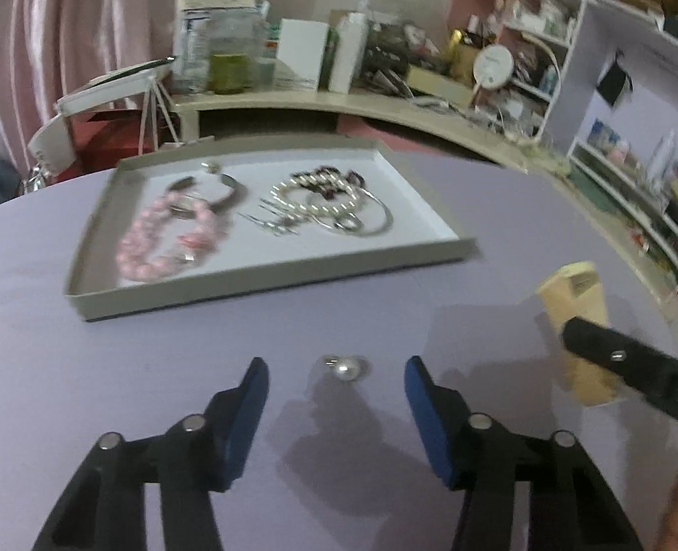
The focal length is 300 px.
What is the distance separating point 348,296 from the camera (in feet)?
0.650

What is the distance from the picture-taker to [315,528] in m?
0.100

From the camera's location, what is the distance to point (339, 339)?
0.572 feet

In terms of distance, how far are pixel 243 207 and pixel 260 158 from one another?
0.291 feet

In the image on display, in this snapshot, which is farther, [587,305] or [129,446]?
[587,305]

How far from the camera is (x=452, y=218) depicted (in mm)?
253

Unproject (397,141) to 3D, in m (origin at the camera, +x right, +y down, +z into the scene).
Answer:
(0.134, -0.312, 0.649)

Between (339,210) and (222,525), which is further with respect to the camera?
(339,210)

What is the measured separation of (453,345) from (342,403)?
0.084 metres

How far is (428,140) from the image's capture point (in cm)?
66.4

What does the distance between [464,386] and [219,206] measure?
232mm

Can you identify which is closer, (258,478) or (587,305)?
(258,478)

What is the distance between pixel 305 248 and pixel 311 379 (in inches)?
4.02

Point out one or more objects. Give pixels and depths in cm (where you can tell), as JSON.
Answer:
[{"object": "grey tray", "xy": [270, 276], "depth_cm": 17.9}, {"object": "pearl earring", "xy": [345, 366], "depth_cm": 15.7}, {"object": "pink bead bracelet", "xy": [161, 244]}, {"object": "curved shelf", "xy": [339, 106], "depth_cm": 59.6}, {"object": "pearl bracelet", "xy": [319, 195]}]

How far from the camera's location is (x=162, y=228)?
0.706 ft

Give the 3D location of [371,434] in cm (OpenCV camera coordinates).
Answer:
(1.6, 8.0, 13.7)

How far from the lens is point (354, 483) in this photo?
0.119 metres

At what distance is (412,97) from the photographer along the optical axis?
760 mm
